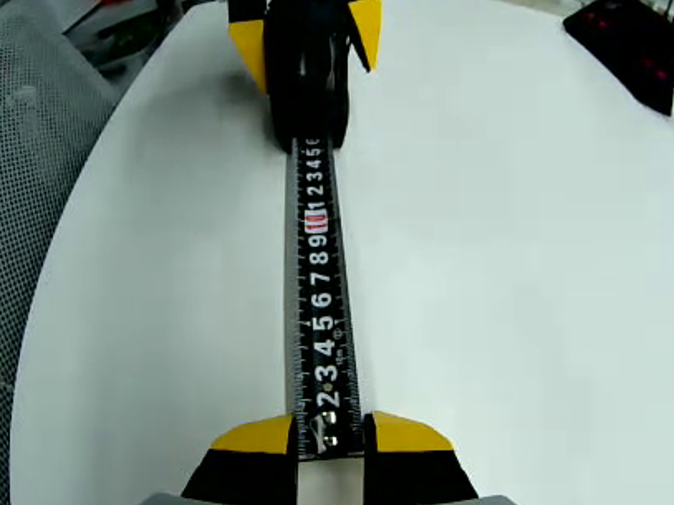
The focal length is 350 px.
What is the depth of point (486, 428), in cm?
12.2
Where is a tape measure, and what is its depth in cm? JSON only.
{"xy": [325, 409], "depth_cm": 11.5}
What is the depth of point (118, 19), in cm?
84.3
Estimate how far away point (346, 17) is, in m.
0.182
